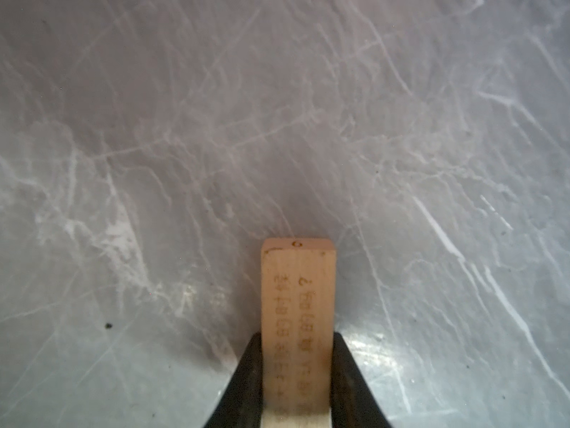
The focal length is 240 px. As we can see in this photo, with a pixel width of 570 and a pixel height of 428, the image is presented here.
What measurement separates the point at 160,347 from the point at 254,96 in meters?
0.10

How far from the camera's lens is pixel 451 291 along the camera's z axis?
0.309 feet

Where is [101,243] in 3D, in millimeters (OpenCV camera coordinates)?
(-69, 10, 95)

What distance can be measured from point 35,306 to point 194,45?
0.365 feet

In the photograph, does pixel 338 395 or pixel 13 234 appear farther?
pixel 13 234

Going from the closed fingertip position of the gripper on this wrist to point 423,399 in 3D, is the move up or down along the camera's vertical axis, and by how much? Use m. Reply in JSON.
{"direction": "down", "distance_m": 0.026}

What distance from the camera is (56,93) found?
0.09m

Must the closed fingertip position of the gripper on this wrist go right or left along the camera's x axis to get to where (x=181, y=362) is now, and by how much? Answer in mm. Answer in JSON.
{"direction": "left", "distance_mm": 46}

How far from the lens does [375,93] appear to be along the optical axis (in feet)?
0.27

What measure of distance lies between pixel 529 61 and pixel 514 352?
108 millimetres

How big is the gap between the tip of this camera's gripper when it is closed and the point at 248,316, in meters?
0.02

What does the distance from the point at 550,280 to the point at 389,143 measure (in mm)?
86

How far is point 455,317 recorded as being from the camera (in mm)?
96

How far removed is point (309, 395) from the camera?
0.08m

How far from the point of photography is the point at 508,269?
0.303 ft

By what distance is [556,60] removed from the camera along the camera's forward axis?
0.08 m

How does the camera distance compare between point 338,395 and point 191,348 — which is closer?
point 338,395

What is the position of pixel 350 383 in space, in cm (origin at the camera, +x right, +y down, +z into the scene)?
(1.8, 4.4, 6.7)

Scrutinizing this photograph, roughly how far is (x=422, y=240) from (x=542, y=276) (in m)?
0.05

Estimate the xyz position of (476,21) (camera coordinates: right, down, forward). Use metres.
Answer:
(0.067, -0.063, 0.079)

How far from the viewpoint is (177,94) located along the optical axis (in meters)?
0.09

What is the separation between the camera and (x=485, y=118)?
0.275ft

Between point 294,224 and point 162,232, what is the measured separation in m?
0.05

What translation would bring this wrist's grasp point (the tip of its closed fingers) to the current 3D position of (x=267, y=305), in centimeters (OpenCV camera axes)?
(-1.0, -2.0, -1.4)
